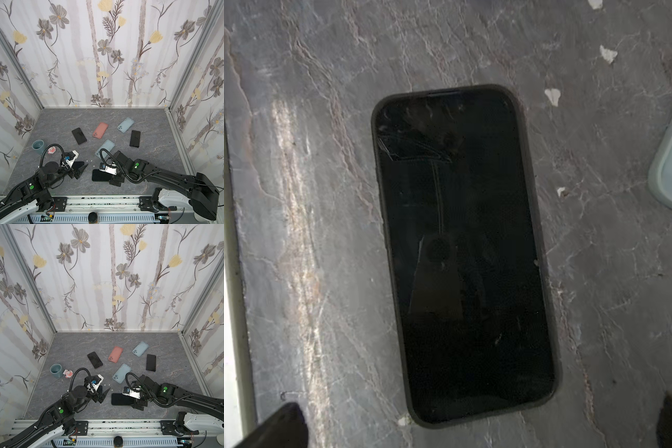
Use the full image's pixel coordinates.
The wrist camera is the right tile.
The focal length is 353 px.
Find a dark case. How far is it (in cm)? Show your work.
Position in the image: (464, 253)
Endpoints: (389, 264), (538, 245)
Apparent size = sqrt((538 - 389)^2 + (264 - 245)^2) = 150 px
True size: about 7.5 cm
Depth = focal length * true size / apparent size = 353 * 7.5 / 150 = 17.6 cm
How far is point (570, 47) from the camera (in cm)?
19.9
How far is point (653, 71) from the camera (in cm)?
20.4
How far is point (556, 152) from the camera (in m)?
0.192
